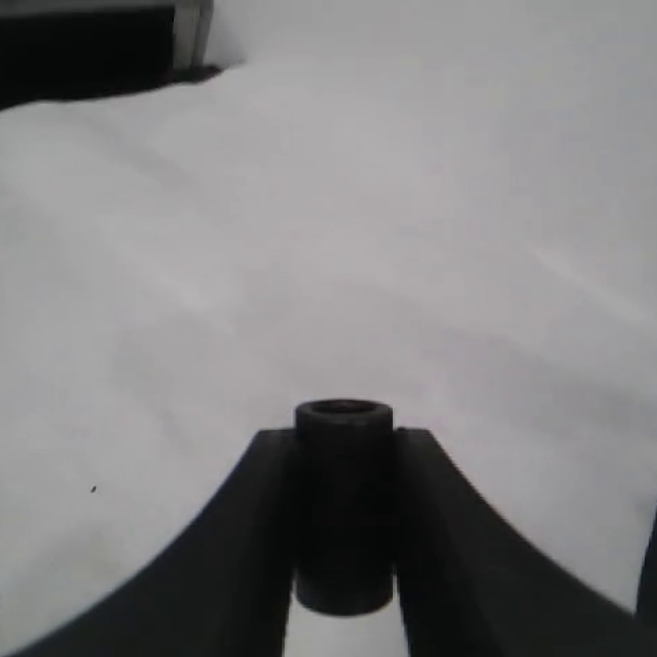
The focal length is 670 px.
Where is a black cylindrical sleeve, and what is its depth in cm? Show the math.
Location: (342, 507)
Edge pixels: (345, 398), (347, 616)
Size in pixels = √((347 − 345)² + (616 − 398)²) = 218 px
Real size ≈ 3.4 cm
Depth = focal length × real size / size in pixels = 670 × 3.4 / 218 = 10.4 cm
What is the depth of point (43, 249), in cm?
49.7
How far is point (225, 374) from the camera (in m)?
0.456
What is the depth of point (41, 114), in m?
0.658
